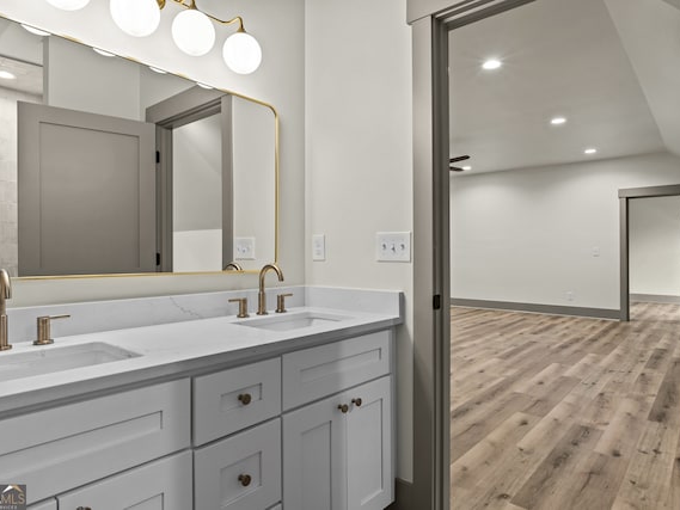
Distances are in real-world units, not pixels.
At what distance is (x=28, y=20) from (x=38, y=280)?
786 mm

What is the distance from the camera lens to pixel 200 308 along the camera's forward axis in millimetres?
1713

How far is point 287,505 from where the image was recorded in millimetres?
1294

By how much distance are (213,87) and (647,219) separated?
1043 cm

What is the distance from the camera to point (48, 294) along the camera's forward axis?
1.35 m

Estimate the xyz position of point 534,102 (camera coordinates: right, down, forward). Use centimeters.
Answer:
(189, -149, 431)

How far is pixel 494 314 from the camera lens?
7.47 meters

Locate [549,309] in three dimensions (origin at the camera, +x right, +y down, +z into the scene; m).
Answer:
(3.51, 0.92, 7.45)

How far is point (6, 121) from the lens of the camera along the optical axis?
50.0 inches

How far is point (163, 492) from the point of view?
1001 mm

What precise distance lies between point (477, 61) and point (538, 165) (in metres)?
4.75

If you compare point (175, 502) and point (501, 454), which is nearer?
point (175, 502)

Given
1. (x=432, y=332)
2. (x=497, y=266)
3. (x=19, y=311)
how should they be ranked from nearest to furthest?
(x=19, y=311)
(x=432, y=332)
(x=497, y=266)

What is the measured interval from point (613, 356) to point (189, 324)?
4523 mm

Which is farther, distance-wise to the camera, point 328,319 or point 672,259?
point 672,259

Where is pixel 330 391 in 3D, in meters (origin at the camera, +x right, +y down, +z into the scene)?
(-0.03, 0.45, 1.45)

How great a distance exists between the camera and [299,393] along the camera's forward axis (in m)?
1.35

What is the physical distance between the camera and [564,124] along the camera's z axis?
5114 mm

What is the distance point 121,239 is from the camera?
5.01 feet

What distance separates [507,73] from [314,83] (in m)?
2.18

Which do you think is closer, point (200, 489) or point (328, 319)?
point (200, 489)

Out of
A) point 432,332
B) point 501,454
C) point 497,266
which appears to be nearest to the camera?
point 432,332

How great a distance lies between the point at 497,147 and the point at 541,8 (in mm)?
3774
